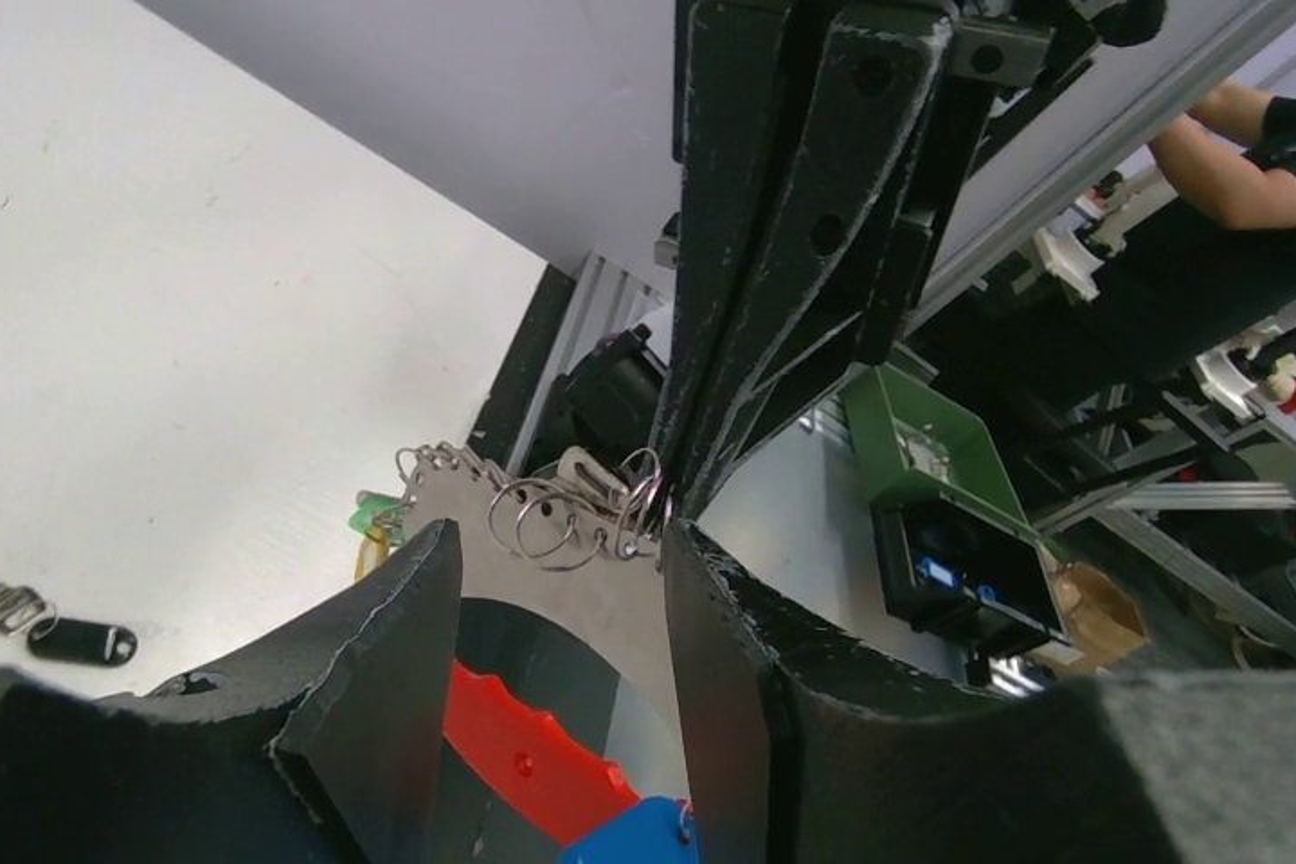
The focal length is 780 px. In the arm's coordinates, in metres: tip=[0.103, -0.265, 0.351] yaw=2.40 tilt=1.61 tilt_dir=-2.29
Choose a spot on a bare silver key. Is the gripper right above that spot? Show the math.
Bare silver key: at (17, 607)
Spot straight below the gripper: below the picture
Gap right in the picture ≈ -0.133 m
Gap up in the picture ≈ 0.107 m
Picture right, in the arm's axes = (cos(yaw), sin(yaw)) = (cos(2.40), sin(2.40)) = (-0.737, 0.675)
Picture up, in the arm's axes = (-sin(yaw), cos(yaw)) = (-0.675, -0.737)
Move = gap right * picture right + gap up * picture up = -0.133 * (-0.737, 0.675) + 0.107 * (-0.675, -0.737) = (0.026, -0.169) m
Goal = tip + move = (0.103, -0.265) + (0.026, -0.169) = (0.129, -0.434) m
Length of the move = sqrt(0.026^2 + (-0.169)^2) = 0.171 m
Lined up (within 0.02 m)? 0.171 >= 0.02, so no
